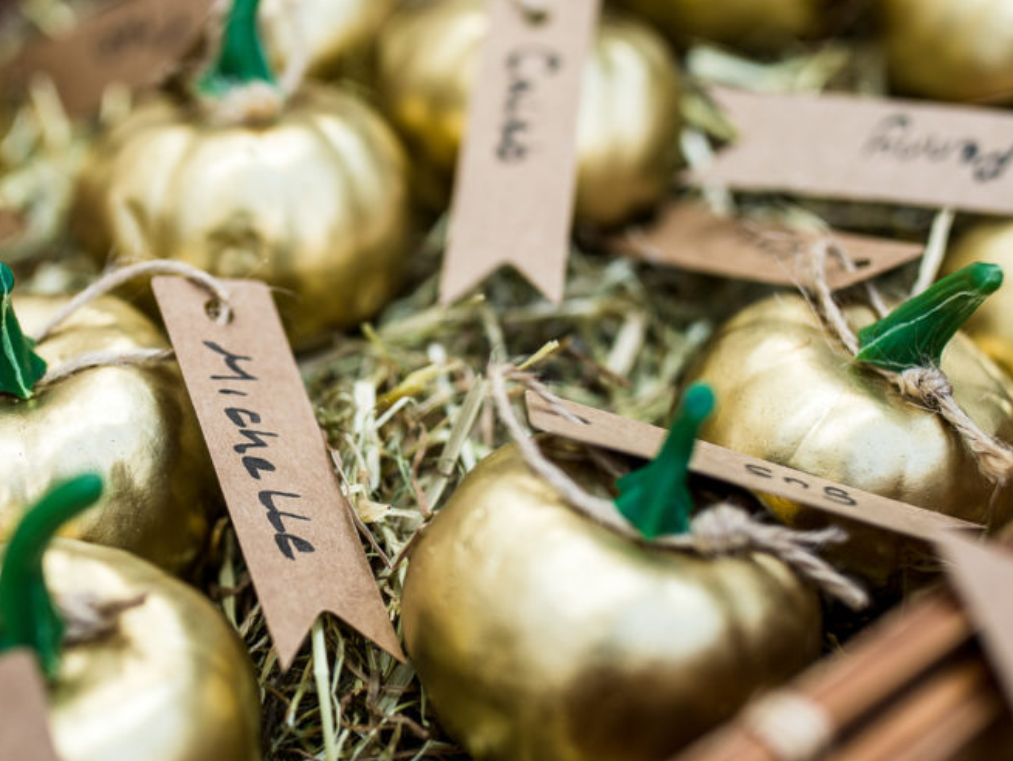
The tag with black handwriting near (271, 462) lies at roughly 33.1 cm from the camera.
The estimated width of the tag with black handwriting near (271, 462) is 1.8 cm.
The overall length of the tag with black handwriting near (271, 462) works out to 7.0 cm.
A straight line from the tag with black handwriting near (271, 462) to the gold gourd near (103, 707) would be 6.1 cm long.
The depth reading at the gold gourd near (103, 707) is 28.5 cm.
